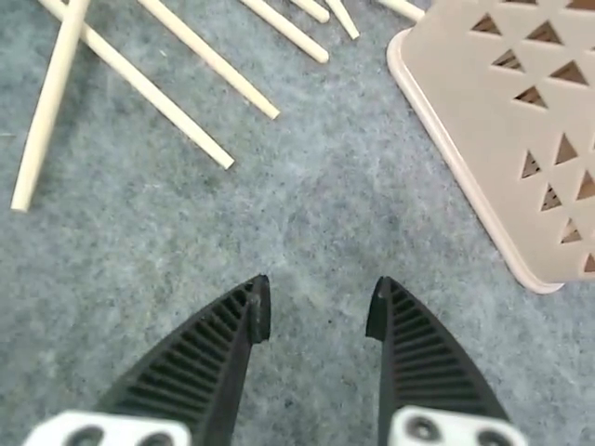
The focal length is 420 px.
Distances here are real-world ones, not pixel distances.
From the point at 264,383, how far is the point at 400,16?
0.183 meters

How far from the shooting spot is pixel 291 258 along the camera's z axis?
15.9 cm

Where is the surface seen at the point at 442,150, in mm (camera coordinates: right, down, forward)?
(63, -34, 197)

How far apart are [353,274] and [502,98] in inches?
3.56

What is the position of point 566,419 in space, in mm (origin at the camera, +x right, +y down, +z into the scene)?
(115, 87, 185)

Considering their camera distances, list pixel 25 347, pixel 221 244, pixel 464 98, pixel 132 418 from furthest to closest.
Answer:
pixel 464 98 > pixel 221 244 > pixel 25 347 > pixel 132 418

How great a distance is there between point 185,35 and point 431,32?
0.101 m

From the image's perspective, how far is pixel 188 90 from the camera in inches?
6.36

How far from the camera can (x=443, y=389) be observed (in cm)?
8.7

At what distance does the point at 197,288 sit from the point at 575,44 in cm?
14.9

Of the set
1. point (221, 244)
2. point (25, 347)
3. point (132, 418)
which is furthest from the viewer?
point (221, 244)

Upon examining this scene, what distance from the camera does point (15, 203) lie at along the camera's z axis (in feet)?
0.422

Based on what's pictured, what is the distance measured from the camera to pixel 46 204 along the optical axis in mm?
135

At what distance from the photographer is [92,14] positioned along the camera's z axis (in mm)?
155

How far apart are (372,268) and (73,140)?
0.118 metres

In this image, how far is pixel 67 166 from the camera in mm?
140

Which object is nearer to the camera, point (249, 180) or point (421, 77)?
point (249, 180)

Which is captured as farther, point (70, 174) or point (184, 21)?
point (184, 21)

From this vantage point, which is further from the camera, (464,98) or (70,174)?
(464,98)

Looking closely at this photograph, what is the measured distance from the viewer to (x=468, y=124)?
7.20 inches

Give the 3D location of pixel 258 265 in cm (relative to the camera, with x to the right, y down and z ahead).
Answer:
(-1.8, 1.5, 15.4)

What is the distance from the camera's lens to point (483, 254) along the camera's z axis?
7.55 inches
